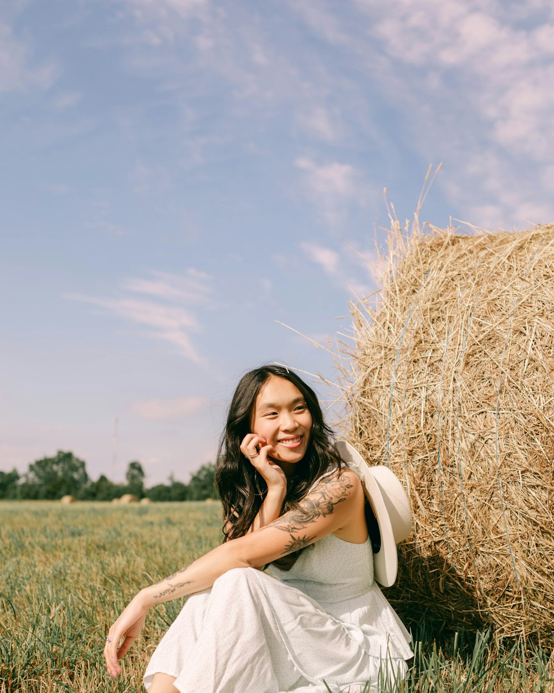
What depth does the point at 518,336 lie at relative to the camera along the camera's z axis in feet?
10.7

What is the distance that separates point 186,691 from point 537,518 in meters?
1.86

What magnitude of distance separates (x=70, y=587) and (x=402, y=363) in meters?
2.93

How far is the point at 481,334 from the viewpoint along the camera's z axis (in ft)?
11.1

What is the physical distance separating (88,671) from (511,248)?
10.6ft

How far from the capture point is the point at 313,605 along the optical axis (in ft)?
9.07

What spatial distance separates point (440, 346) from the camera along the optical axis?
350 cm

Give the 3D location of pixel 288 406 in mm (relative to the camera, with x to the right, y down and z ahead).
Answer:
(61, 309, 3230)

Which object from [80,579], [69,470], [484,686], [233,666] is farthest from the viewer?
[69,470]

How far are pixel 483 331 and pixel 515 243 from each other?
2.35 feet

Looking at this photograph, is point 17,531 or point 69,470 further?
point 69,470

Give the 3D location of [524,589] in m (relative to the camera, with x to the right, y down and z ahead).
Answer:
(1.29, 1.27, 3.27)

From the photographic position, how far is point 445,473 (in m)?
3.36

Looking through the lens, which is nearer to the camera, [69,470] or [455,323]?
[455,323]

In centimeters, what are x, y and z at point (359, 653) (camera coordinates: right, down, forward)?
(36, 136, 278)

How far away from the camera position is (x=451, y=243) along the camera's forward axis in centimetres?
425

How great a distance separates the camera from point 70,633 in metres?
3.40

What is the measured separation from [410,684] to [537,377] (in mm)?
1573

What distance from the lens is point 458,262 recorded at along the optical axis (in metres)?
3.93

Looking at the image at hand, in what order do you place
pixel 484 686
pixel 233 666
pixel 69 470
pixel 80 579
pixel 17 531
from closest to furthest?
pixel 233 666 → pixel 484 686 → pixel 80 579 → pixel 17 531 → pixel 69 470

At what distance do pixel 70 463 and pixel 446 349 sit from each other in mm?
65493

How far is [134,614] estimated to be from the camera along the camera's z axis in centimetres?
276

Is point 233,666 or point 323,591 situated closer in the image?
point 233,666
